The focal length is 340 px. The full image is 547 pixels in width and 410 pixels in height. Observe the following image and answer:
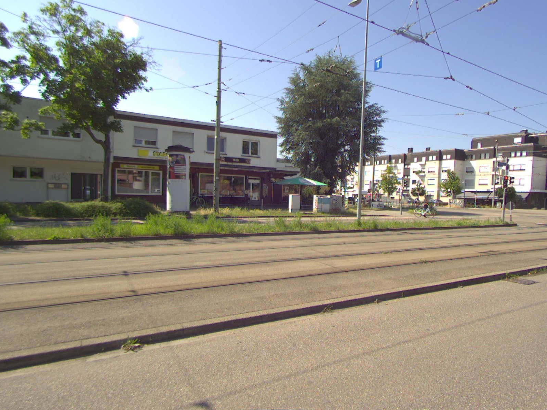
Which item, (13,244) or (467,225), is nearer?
(13,244)

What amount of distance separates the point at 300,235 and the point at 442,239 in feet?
16.6

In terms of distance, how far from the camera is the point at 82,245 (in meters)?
8.66

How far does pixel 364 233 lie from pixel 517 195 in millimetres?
68057

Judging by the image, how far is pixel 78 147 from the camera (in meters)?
24.1

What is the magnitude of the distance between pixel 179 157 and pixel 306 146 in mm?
23193

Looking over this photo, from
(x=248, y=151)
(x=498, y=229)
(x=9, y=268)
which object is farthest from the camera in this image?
(x=248, y=151)

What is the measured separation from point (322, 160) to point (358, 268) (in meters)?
36.6

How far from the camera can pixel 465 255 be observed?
892 centimetres

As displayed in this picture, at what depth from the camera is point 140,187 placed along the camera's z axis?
92.5ft

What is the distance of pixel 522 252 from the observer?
9.60 m

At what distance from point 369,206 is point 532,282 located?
1139 inches

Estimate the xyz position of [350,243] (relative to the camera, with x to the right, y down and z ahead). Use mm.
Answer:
(2359, 1146, 10291)

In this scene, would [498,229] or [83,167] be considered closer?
[498,229]

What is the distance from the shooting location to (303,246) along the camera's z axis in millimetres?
9278

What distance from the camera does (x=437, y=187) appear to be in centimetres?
7932

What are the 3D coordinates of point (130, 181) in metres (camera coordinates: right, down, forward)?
(-13.95, -2.24, 33.11)

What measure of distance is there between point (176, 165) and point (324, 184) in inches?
735

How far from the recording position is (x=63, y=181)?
82.8ft

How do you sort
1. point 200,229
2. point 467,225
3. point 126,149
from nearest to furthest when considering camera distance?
point 200,229 < point 467,225 < point 126,149

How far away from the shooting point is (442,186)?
2711 inches

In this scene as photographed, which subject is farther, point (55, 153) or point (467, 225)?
point (55, 153)

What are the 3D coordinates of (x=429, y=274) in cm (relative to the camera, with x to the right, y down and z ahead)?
(309, 132, 662)
